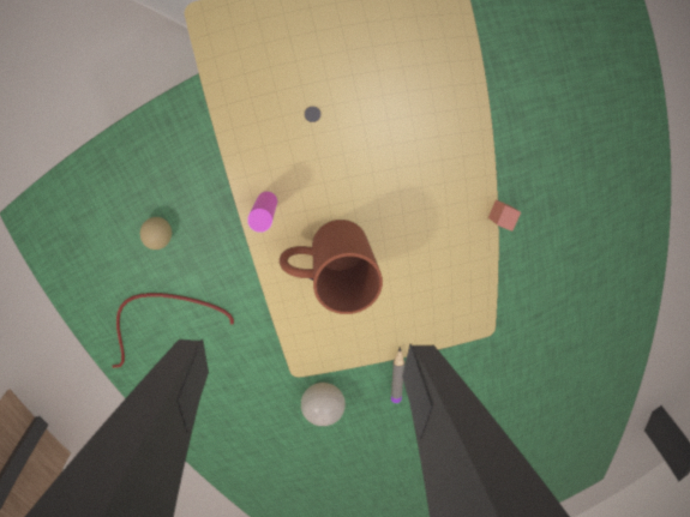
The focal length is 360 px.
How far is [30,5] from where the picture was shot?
2.356 ft

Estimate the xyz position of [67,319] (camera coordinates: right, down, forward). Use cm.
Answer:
(-43.8, 9.9, 45.5)

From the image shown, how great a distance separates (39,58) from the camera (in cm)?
81.7

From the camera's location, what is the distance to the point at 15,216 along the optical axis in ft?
1.23

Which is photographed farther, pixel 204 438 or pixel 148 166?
pixel 204 438

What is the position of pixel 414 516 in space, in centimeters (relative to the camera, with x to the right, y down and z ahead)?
(20.3, 68.1, 79.1)

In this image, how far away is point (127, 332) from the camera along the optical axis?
1.555ft

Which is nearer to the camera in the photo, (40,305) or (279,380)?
(279,380)

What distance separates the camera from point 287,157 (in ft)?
1.30

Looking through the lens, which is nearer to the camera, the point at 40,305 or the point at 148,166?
the point at 148,166

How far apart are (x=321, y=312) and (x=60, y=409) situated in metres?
2.04

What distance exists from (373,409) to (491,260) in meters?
0.31

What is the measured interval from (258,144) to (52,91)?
1135 mm

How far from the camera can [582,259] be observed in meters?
0.49

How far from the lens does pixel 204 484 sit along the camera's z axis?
5.978 ft

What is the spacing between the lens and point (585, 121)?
40.4cm

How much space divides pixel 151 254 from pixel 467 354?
0.49 meters
